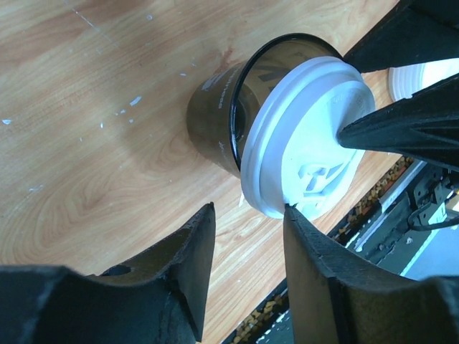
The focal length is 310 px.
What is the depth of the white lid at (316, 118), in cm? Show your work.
Actual span: about 8.1 cm
Opposite edges: (274, 217), (342, 61)
Apparent span = sqrt((342 - 274)^2 + (217 - 61)^2) = 170 px
Depth = focal length * actual span / apparent span = 310 * 8.1 / 170 = 14.8 cm
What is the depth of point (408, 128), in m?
0.130
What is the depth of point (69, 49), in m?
0.179
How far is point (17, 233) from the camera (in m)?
0.180
